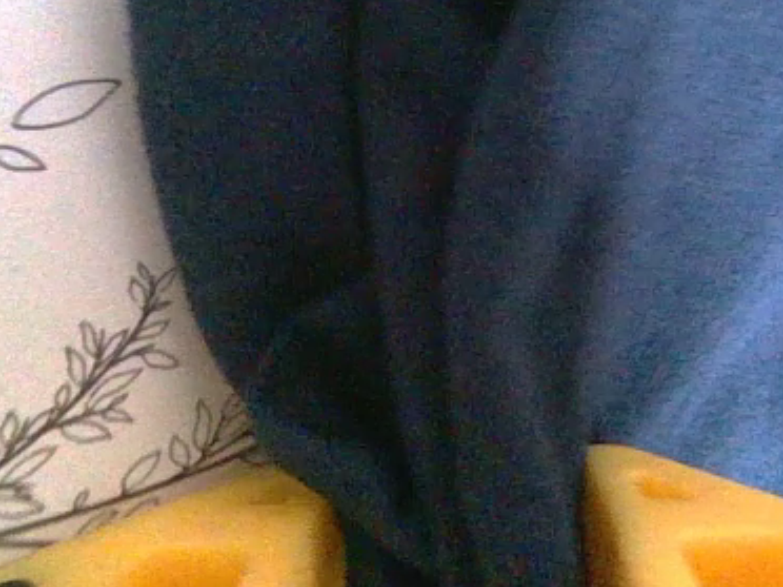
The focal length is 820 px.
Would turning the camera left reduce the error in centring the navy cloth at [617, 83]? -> no
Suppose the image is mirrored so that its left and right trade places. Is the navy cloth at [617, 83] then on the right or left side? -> left
